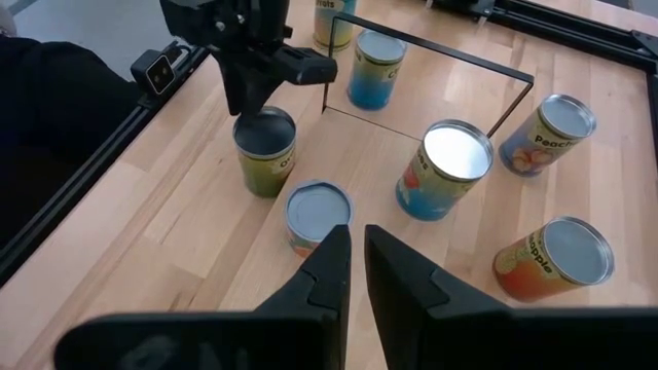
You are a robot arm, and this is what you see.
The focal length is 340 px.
If the camera were pointing due north, would the silver-topped corn can @ <319, 205> be east or west of the orange-sided can @ <558, 261>? Return JSON. Answer: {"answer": "west"}
Cropping steadily from the right border, which object starts losing pixels first: the silver-topped corn can @ <319, 205> or the orange-sided can @ <558, 261>? Return JSON. Answer: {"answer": "the orange-sided can"}
